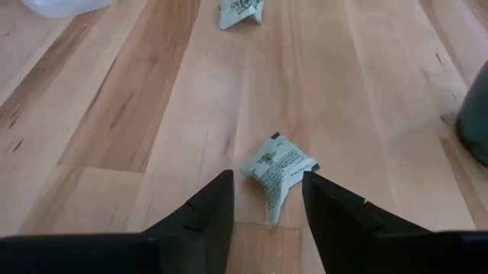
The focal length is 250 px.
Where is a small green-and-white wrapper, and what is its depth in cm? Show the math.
Location: (277, 166)
Edge pixels: (249, 160), (288, 189)
Size in pixels = sqrt((288 - 249)^2 + (189 - 160)^2) = 49 px
Real size ≈ 2.6 cm
Depth = focal length * real size / size in pixels = 250 * 2.6 / 49 = 13.3 cm
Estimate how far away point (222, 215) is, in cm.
7.8
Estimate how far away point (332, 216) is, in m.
0.077
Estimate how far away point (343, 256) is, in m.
0.071
